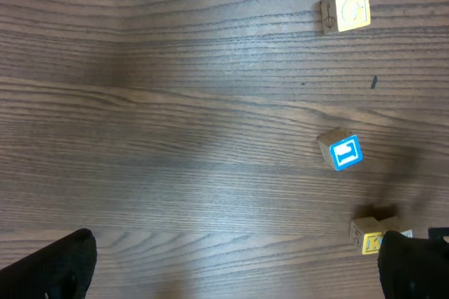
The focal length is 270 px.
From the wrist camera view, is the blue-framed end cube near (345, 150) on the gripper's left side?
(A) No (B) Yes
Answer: A
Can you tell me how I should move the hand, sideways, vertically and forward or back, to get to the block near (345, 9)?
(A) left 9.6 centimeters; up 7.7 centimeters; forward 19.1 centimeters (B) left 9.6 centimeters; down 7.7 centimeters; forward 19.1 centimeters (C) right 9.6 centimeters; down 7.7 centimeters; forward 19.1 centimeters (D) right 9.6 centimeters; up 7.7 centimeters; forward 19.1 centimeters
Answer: D
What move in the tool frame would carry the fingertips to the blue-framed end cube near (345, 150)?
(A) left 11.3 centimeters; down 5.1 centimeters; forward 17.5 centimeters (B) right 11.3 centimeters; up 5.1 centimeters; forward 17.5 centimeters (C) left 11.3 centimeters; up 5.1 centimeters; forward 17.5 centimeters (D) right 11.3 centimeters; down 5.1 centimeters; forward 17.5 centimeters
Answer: D
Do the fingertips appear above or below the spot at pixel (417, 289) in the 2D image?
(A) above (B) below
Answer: A
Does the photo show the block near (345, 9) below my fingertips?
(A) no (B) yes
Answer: A
